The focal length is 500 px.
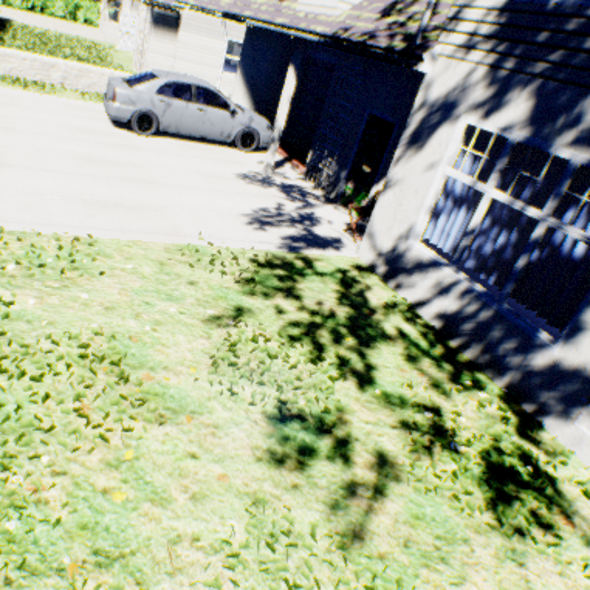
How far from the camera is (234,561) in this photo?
3.46 metres

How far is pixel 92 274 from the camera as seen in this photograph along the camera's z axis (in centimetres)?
617

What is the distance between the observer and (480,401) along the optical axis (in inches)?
249

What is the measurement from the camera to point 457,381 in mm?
6583

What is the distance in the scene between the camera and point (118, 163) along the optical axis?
10358 millimetres

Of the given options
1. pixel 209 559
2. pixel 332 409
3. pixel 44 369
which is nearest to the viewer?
pixel 209 559

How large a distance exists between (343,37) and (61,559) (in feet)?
31.7

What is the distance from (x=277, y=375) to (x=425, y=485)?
178 cm

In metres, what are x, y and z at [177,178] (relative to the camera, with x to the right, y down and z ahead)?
(-2.62, -2.56, 10.54)

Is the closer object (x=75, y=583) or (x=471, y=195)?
(x=75, y=583)

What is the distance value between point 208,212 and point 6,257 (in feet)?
13.3

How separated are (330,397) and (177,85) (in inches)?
416

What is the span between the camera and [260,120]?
46.9ft

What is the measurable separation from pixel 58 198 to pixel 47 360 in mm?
4275

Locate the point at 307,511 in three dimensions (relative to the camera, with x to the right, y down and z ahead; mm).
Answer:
(70, 1739, 4084)

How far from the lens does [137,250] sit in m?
7.13

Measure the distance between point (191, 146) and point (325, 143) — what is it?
12.1 feet

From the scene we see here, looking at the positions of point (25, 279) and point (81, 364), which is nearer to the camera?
point (81, 364)

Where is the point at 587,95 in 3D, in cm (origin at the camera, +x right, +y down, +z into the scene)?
(318, -223, 591)

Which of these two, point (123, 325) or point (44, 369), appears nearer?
point (44, 369)

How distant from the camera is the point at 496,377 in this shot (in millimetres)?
6833

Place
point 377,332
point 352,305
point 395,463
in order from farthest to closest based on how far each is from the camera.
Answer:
point 352,305, point 377,332, point 395,463

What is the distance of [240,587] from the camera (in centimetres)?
336
